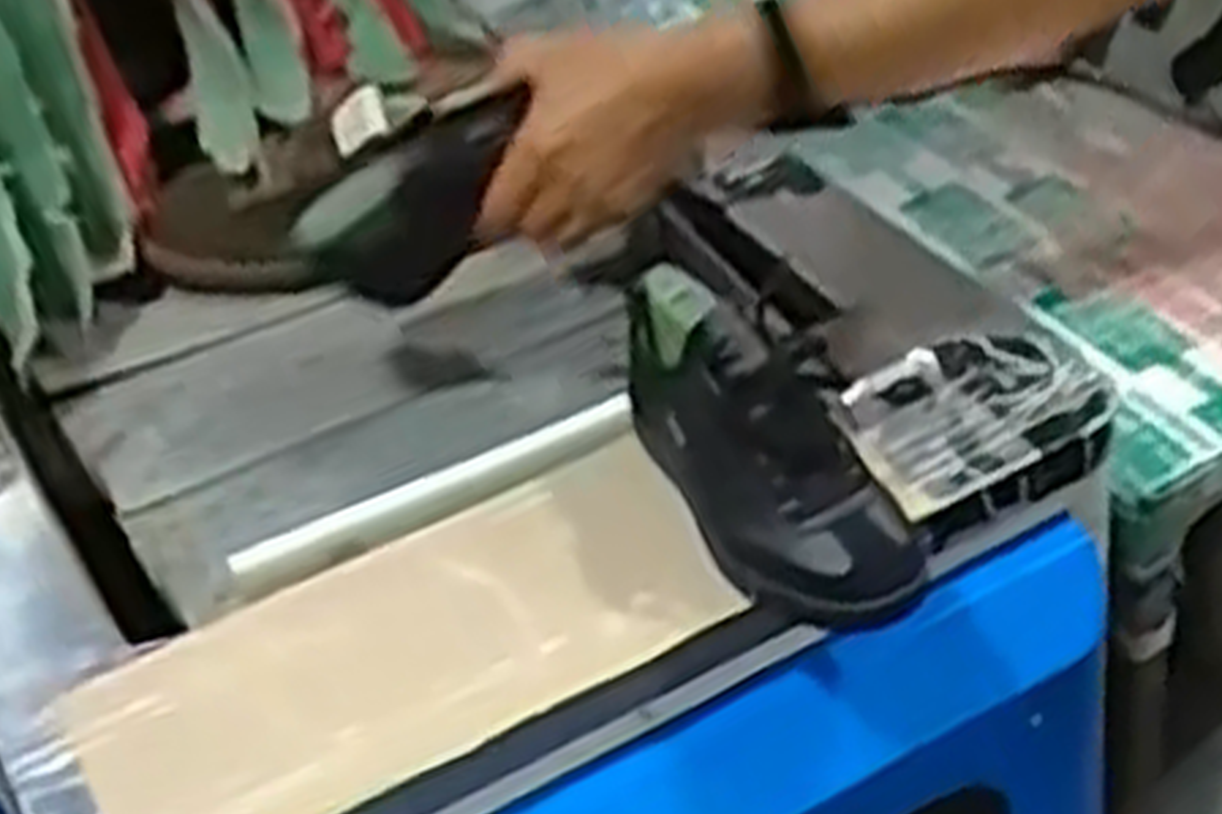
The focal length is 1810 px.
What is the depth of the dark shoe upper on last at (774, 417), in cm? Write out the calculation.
Edges: (637, 221), (895, 616)
True span ≈ 23.6 cm
Span in pixels = √((895 − 637)² + (616 − 221)²) = 472 px
Distance = focal length × true span / span in pixels = 1810 × 23.6 / 472 = 90.5 cm
